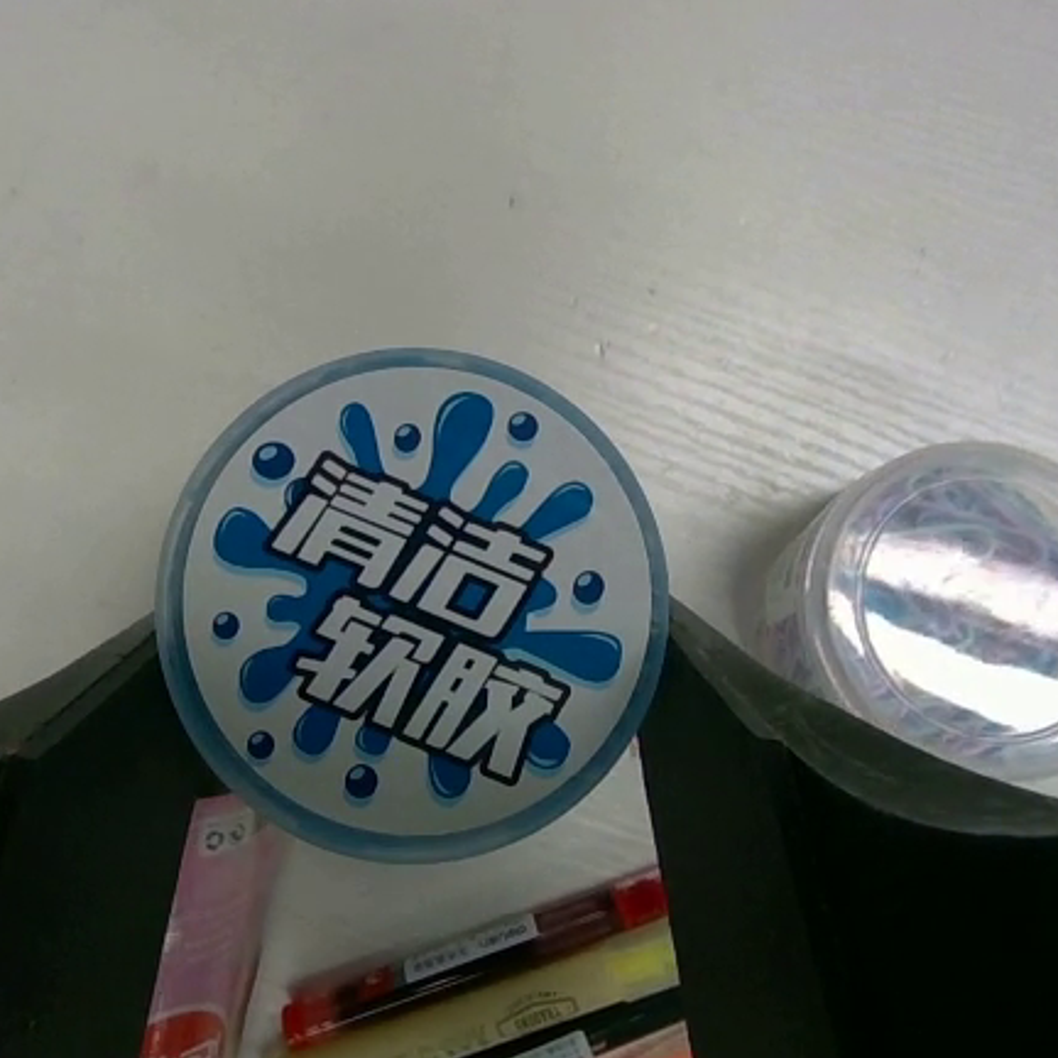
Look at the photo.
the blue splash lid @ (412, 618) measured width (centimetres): 6
